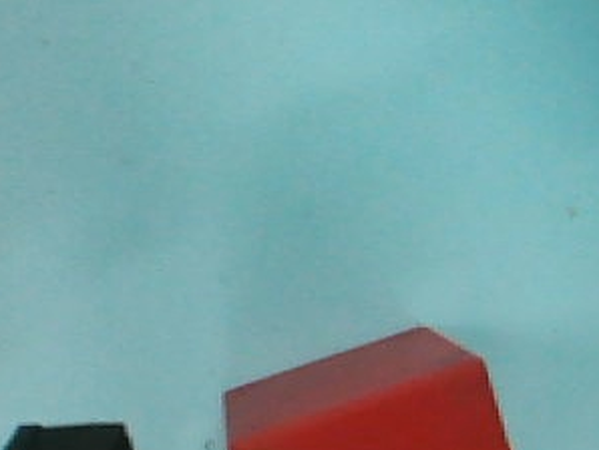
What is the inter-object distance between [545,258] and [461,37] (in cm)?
4.2

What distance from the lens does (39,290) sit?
0.164m

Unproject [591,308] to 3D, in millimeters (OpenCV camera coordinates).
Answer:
(53, 15, 176)

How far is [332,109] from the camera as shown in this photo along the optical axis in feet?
0.558

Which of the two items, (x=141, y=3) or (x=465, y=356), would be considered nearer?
(x=465, y=356)

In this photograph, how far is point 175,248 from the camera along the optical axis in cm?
16.7

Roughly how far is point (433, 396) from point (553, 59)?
71 mm

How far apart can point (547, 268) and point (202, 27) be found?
7.3 centimetres

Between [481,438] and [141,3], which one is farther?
[141,3]

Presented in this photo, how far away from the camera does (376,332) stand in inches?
6.76

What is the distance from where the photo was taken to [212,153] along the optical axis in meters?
0.168

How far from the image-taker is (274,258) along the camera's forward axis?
169 millimetres

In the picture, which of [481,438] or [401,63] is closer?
[481,438]

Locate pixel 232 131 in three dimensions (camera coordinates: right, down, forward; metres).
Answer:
(-0.011, -0.016, 0.168)

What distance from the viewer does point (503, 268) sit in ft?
0.572

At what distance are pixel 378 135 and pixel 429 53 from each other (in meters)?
0.017

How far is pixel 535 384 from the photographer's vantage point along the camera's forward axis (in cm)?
17.5

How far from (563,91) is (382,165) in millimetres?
36

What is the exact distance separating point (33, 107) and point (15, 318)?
34 millimetres

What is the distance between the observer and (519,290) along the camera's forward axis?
175 millimetres

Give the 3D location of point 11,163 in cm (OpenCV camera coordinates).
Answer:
(-4.6, -1.0, 16.4)
